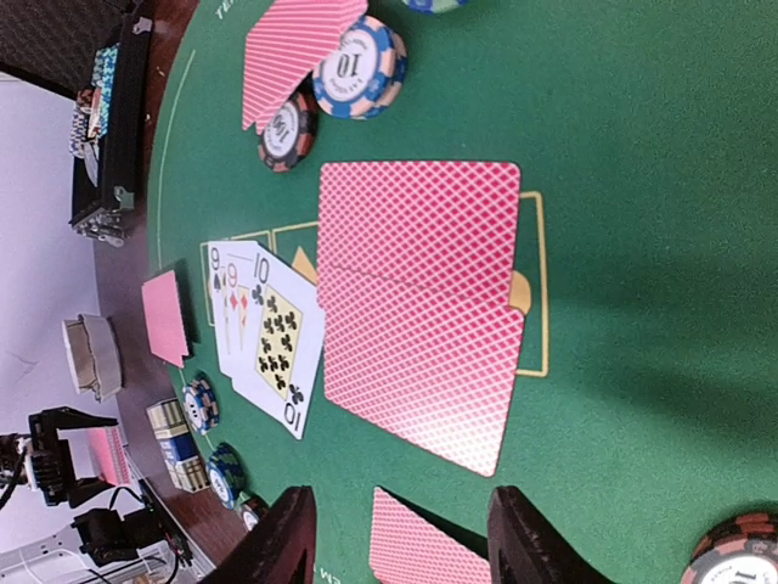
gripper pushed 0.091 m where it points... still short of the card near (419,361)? no
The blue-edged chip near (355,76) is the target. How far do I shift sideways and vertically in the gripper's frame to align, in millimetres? left by 16 mm / up by 103 mm
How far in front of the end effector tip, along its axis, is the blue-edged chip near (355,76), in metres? 0.089 m
